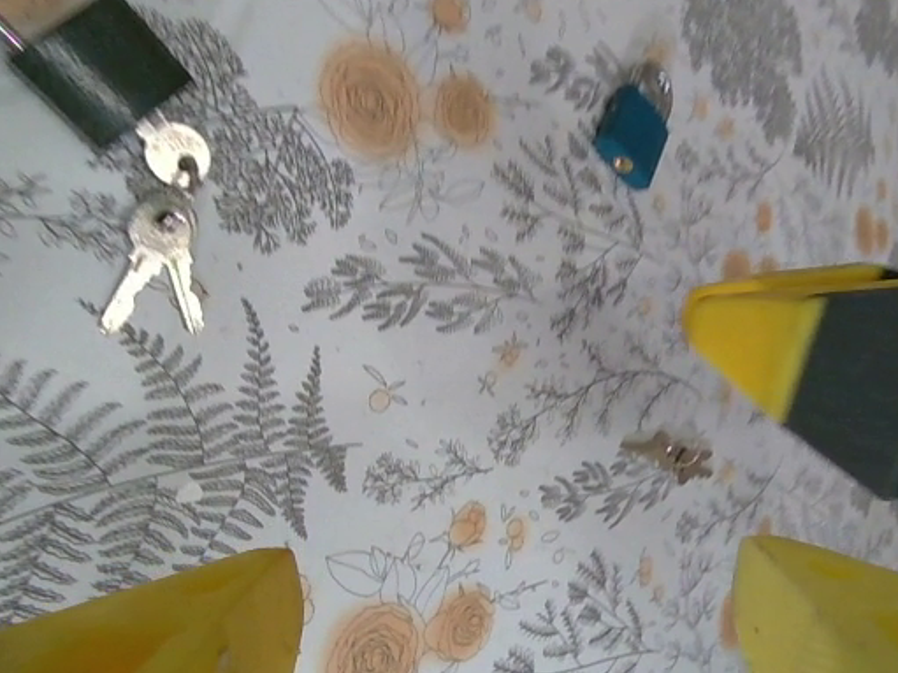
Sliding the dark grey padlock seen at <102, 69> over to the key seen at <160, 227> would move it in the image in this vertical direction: down.
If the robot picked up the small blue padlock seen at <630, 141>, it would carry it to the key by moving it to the left in the frame.
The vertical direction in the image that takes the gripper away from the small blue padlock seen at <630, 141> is down.
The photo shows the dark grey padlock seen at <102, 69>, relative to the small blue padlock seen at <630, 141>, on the left.
